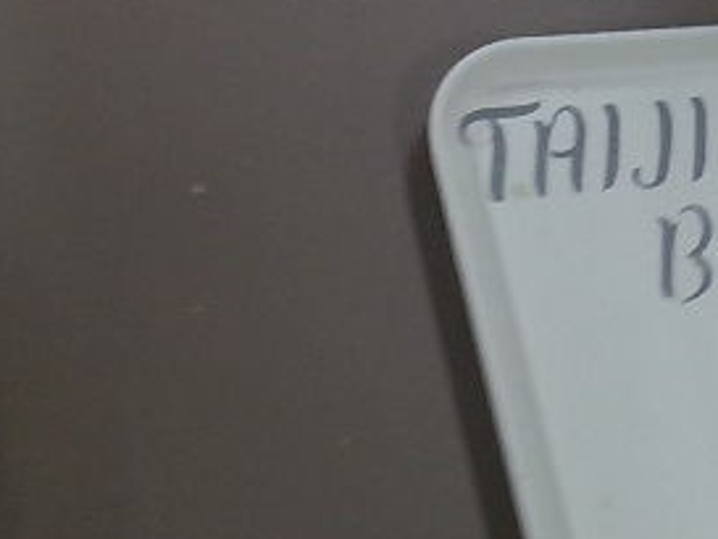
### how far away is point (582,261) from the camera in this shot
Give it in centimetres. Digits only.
35.6

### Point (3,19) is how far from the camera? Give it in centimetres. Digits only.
36.7

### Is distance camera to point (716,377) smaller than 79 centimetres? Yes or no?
yes

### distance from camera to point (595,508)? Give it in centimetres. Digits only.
32.7

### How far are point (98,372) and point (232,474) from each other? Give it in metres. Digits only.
0.045

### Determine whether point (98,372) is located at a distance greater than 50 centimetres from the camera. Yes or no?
no

